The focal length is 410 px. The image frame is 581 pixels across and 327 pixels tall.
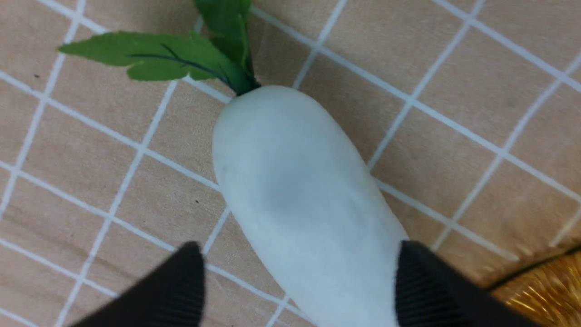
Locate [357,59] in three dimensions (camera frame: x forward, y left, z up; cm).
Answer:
(18.8, -3.0, 5.0)

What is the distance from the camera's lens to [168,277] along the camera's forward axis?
9.2 centimetres

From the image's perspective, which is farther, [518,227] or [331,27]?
[518,227]

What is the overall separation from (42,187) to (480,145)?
21.6 centimetres

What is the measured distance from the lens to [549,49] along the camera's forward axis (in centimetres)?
18.5

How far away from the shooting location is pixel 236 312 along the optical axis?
22.7 centimetres

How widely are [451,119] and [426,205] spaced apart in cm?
4.5

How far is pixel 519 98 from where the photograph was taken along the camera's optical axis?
0.631 ft

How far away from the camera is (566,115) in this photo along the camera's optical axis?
0.195 metres

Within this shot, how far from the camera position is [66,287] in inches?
8.66

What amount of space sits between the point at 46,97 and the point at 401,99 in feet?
0.542

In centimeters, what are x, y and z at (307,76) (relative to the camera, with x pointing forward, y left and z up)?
(19.3, -0.7, 4.4)

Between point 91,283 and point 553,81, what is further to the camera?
point 91,283

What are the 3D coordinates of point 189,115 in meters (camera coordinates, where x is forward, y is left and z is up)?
(0.193, 0.049, 0.025)

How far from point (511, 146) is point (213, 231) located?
15.5 cm

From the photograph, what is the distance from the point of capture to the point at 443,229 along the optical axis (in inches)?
8.45

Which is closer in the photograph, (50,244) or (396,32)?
(396,32)

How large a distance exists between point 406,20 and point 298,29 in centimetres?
4.8

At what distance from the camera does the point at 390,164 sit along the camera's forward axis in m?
0.204

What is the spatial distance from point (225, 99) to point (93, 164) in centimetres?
7.2

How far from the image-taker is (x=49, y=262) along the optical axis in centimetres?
21.5
